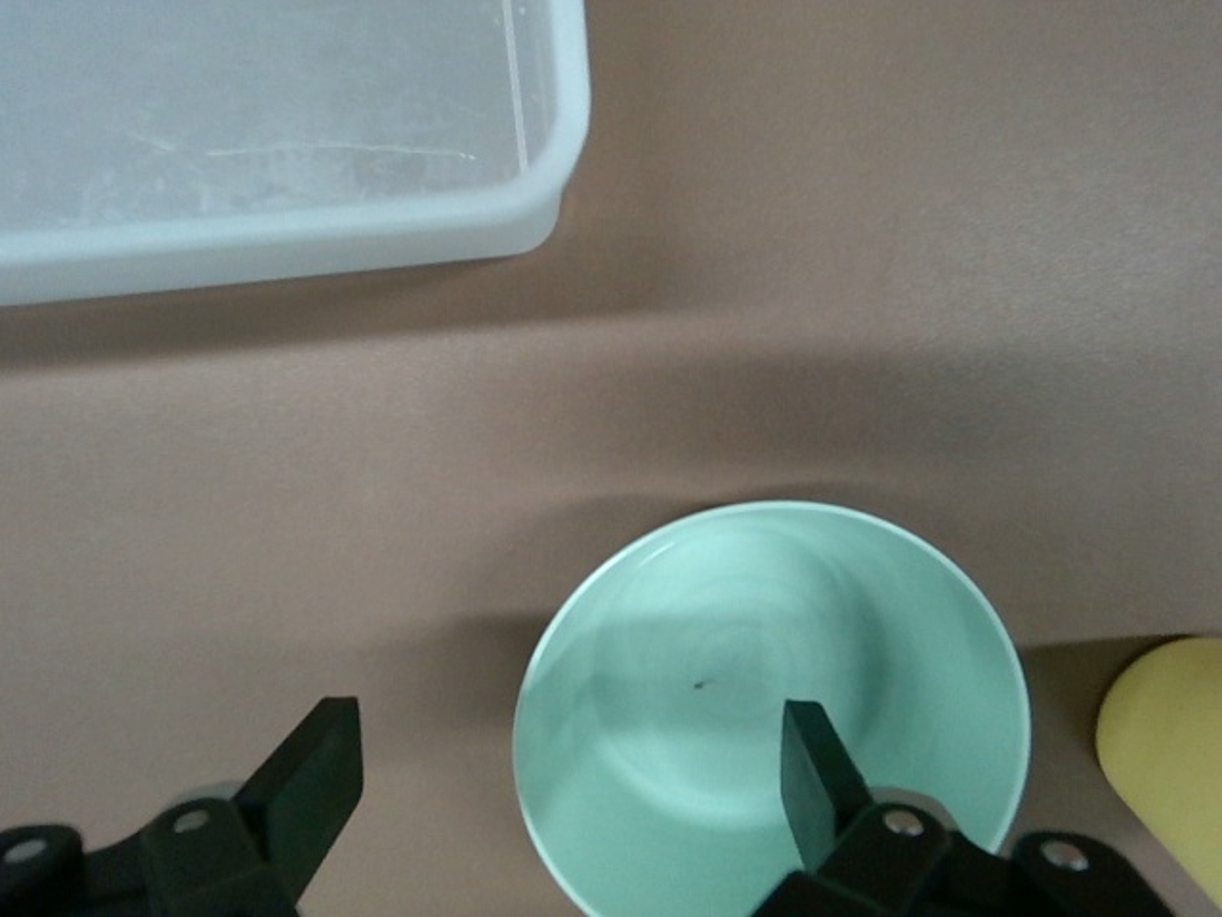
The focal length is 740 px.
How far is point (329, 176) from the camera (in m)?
0.189
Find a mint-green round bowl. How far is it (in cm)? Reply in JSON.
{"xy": [749, 606], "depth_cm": 20.7}
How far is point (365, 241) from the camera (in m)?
0.131
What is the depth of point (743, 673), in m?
0.211
